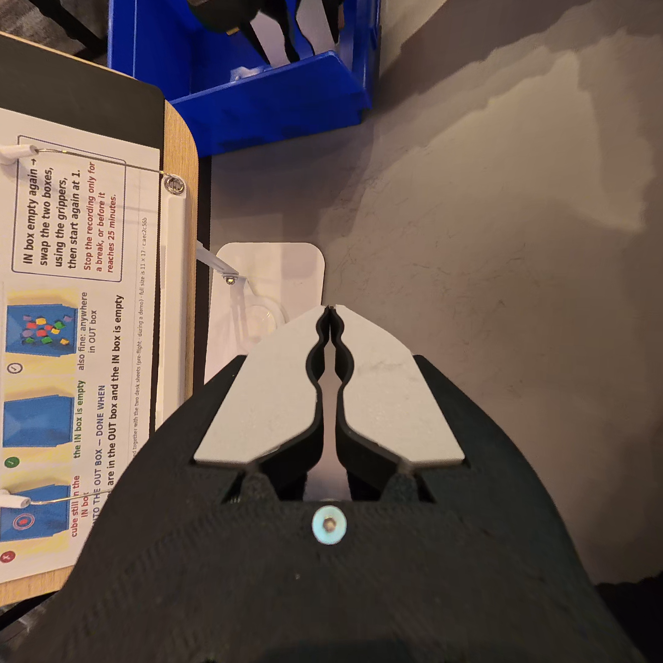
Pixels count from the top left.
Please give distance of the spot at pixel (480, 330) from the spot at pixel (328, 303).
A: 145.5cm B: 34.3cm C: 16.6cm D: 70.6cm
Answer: C: 16.6cm
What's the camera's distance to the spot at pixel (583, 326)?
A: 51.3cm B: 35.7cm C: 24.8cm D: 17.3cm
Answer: C: 24.8cm
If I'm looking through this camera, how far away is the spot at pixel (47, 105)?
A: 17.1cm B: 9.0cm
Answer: A: 17.1cm
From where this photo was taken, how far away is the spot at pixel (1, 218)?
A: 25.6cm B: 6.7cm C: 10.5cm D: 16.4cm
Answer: D: 16.4cm
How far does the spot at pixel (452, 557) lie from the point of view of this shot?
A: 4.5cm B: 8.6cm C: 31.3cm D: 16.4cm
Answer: A: 4.5cm
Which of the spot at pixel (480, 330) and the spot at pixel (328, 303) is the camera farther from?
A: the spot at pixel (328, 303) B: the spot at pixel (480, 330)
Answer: A: the spot at pixel (328, 303)
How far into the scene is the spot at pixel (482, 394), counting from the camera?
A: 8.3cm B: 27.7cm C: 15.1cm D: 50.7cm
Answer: B: 27.7cm
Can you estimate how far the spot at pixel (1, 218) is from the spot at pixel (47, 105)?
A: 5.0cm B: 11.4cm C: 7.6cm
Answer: C: 7.6cm
